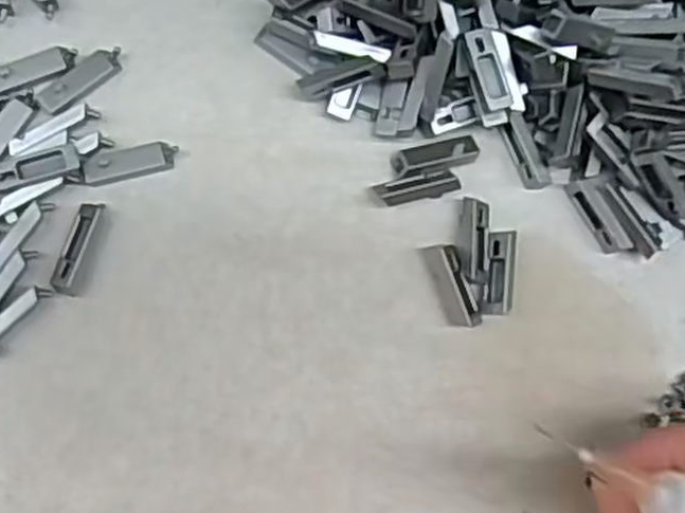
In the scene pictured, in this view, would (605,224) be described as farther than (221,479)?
Yes

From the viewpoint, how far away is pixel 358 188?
0.780ft

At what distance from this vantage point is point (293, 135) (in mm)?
236

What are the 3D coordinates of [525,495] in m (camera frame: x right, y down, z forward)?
(0.050, 0.066, 0.234)

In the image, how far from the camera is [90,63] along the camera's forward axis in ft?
0.73

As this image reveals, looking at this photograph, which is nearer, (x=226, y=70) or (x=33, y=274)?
(x=33, y=274)

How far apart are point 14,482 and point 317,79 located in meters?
0.14

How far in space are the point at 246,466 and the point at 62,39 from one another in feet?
0.43

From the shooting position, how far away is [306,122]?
0.778 feet

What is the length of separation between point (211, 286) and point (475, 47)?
0.10m

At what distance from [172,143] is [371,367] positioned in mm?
85

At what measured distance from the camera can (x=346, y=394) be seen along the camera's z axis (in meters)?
0.23

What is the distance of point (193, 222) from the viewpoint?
227mm

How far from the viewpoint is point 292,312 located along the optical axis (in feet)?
0.75

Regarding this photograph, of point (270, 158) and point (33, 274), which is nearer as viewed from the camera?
point (33, 274)

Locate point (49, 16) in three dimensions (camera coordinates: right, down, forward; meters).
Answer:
(-0.084, -0.069, 0.223)

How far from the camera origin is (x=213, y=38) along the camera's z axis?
0.775 ft

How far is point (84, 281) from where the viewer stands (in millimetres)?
218

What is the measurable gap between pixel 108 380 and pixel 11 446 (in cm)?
3.0

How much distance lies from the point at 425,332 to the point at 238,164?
0.235 ft

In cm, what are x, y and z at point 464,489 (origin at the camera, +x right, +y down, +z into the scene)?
(3.3, 6.4, 23.0)
